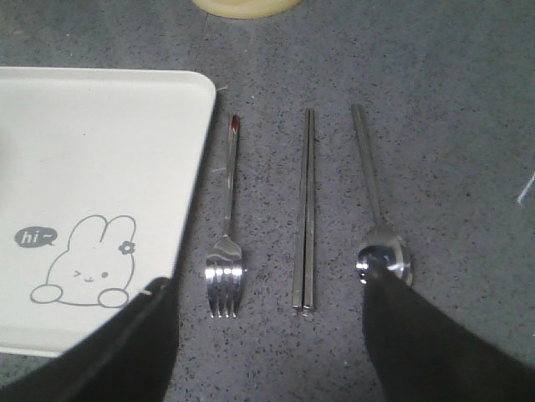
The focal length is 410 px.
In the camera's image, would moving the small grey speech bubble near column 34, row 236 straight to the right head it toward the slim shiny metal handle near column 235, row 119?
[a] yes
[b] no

a

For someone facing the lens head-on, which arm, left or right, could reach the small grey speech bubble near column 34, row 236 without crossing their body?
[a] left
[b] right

b

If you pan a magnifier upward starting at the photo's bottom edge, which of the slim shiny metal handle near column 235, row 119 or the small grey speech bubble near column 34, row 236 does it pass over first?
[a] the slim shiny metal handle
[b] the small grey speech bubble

b

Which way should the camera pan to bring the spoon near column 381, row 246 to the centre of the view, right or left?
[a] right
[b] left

a

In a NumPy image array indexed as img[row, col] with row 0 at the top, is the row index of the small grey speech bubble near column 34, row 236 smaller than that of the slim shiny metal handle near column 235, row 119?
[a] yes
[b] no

b

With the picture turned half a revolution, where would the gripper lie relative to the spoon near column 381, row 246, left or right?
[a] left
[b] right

b

